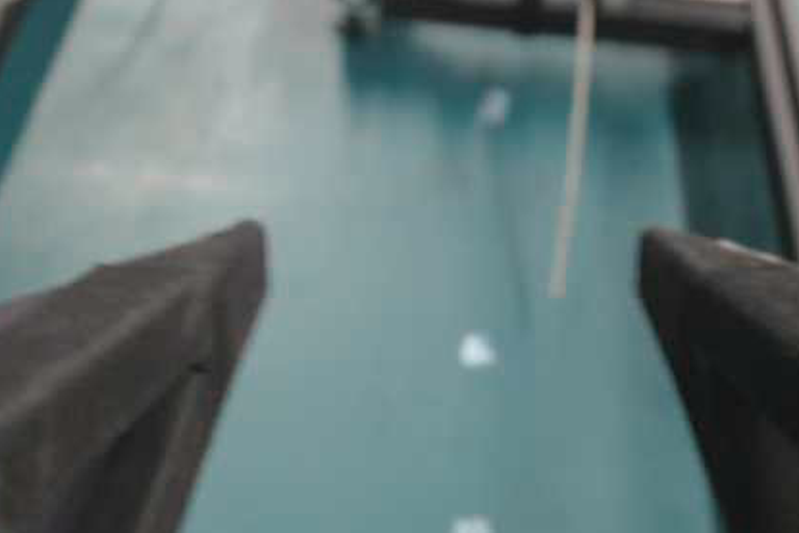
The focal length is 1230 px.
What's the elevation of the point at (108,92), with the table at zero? 0 mm
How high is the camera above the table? 317 mm
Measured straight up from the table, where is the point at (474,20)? 17 mm
